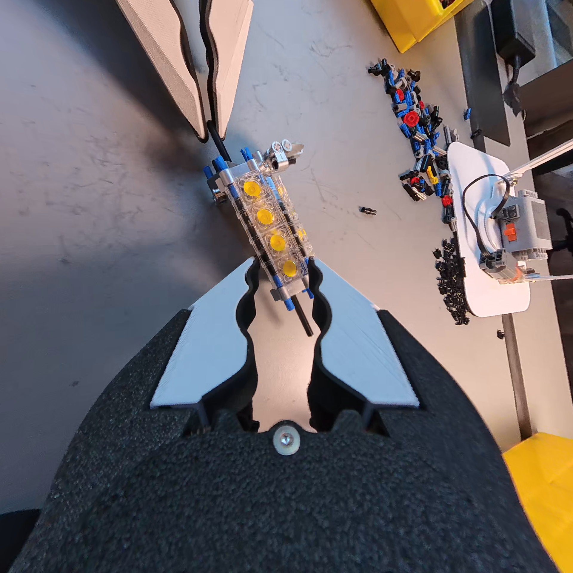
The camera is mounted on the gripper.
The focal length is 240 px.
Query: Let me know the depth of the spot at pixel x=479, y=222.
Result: around 30.7 cm
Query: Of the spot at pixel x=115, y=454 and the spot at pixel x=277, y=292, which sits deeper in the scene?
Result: the spot at pixel x=277, y=292
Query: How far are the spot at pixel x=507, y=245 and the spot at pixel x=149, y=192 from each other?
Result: around 40.5 cm
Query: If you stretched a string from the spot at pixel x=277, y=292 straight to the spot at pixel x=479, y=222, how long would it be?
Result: around 30.9 cm
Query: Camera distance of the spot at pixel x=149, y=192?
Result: around 15.2 cm
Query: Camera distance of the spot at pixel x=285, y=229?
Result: around 14.4 cm
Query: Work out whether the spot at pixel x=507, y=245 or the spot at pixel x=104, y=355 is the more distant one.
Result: the spot at pixel x=507, y=245
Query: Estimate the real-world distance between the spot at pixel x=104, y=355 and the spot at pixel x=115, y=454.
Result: around 10.2 cm
